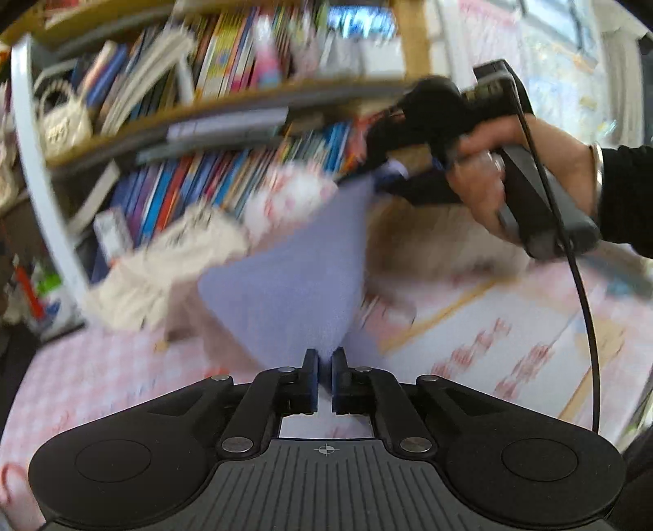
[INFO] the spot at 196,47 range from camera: 44 cm
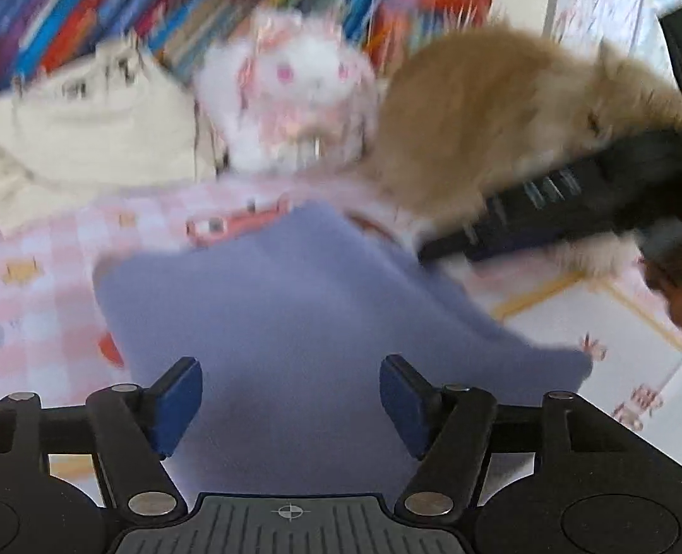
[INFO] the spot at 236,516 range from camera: 6 cm
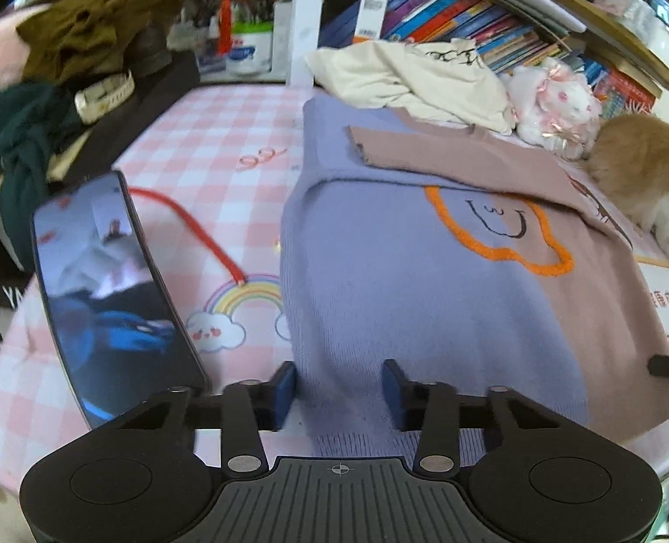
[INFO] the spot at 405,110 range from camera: 41 cm
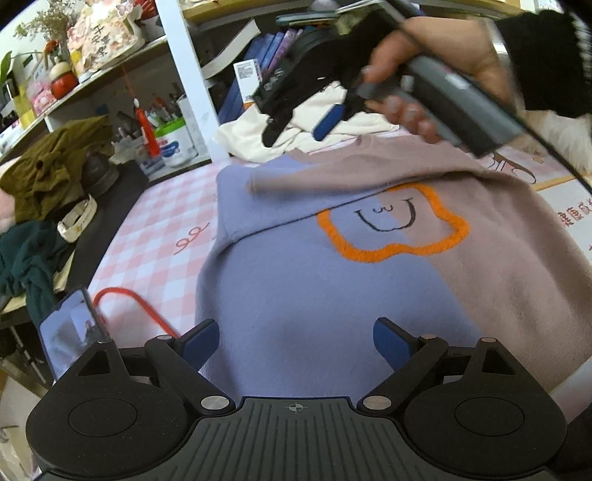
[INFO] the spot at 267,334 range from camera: 20 cm
